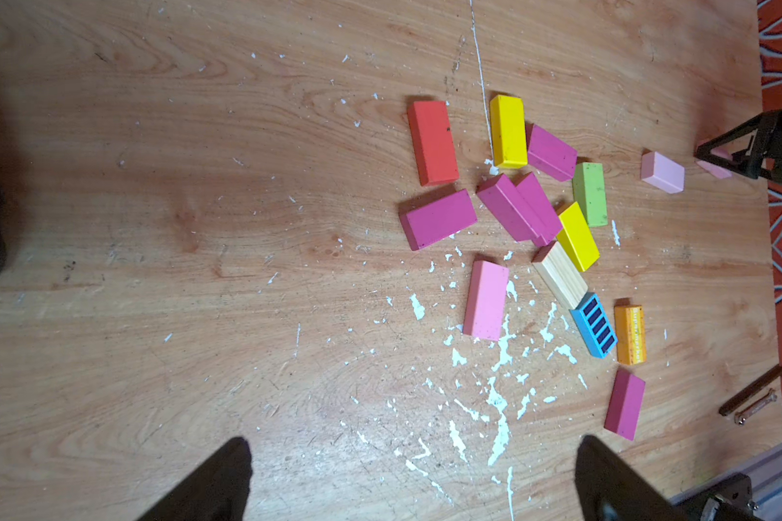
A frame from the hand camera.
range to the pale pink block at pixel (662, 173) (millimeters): 381
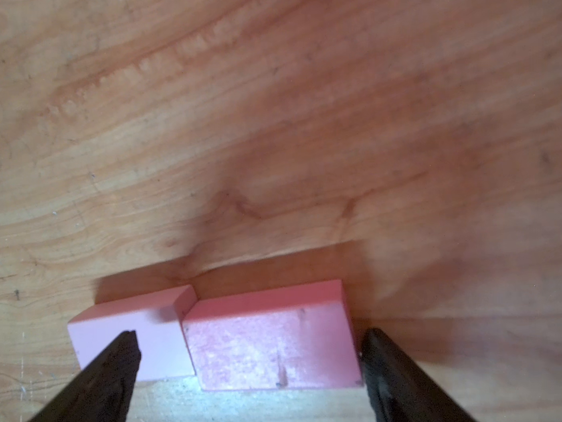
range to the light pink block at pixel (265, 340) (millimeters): 93
